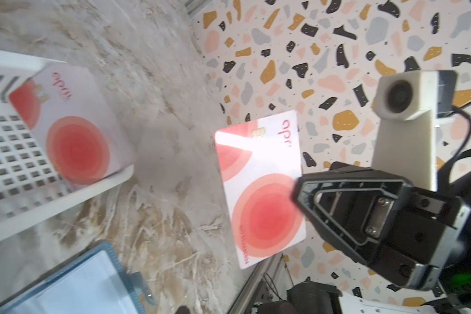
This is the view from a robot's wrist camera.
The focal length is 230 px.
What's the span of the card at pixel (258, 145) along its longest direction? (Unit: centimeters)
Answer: 8.2
